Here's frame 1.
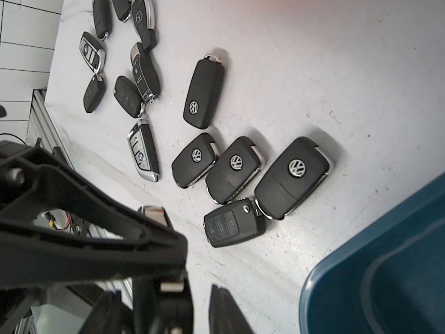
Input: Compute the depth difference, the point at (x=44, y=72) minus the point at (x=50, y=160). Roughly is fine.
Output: 524 millimetres
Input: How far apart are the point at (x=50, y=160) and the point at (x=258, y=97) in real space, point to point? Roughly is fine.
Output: 196 millimetres
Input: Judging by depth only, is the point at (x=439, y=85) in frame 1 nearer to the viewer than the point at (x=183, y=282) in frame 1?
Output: Nope
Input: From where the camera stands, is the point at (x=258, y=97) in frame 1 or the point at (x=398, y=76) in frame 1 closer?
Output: The point at (x=398, y=76) in frame 1
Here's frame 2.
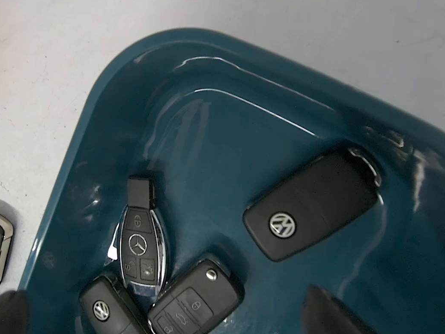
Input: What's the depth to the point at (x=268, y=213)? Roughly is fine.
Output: 168 millimetres
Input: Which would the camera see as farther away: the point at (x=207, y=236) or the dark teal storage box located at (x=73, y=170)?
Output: The point at (x=207, y=236)
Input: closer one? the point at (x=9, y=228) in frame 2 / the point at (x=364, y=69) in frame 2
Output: The point at (x=364, y=69) in frame 2
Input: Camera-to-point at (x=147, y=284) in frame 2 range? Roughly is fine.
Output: 187 millimetres
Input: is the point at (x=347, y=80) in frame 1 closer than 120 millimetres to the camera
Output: Nope
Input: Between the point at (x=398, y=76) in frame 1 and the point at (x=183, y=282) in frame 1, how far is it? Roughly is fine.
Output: 189 millimetres
